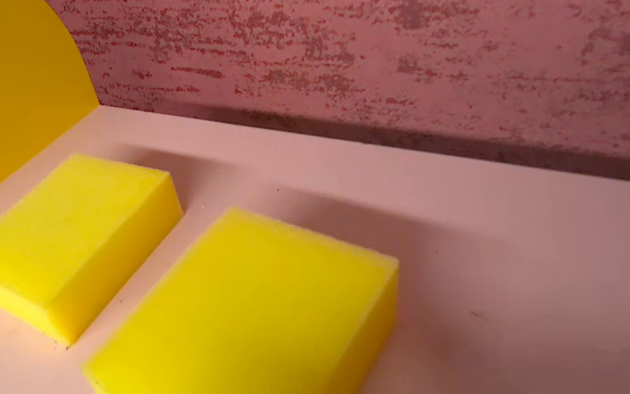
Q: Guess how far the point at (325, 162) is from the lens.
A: Maybe 258mm.
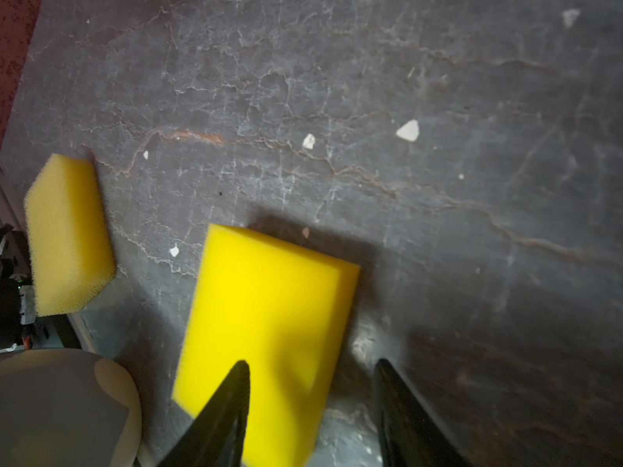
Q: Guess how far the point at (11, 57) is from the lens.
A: Maybe 371mm.
